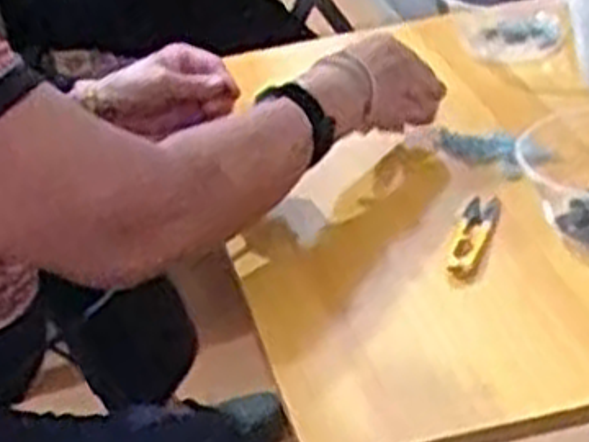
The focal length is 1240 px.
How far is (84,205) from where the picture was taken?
868 millimetres

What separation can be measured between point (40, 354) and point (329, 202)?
0.278 meters

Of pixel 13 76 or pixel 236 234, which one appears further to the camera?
pixel 236 234

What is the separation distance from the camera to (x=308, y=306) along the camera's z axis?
95.8 centimetres

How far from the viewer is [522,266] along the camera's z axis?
0.862 m

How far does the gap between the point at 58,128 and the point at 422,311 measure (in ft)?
0.886

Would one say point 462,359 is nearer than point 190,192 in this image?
Yes

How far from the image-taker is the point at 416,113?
1.039m

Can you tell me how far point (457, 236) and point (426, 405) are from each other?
0.615 feet

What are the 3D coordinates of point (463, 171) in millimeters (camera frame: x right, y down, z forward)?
(135, -40, 996)

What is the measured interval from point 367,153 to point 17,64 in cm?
32.8

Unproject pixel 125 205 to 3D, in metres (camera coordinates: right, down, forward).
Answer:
(-0.121, -0.011, 0.877)

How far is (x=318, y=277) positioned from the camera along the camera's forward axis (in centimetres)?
97.5

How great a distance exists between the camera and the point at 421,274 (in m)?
0.873

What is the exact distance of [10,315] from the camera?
0.908 metres

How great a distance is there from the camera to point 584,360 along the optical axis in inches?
30.73

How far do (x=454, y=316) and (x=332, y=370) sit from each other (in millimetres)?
97

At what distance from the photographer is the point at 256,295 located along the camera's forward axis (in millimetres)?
924

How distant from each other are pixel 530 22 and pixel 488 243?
368 millimetres

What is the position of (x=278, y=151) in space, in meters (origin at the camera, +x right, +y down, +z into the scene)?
(-0.011, -0.051, 0.901)
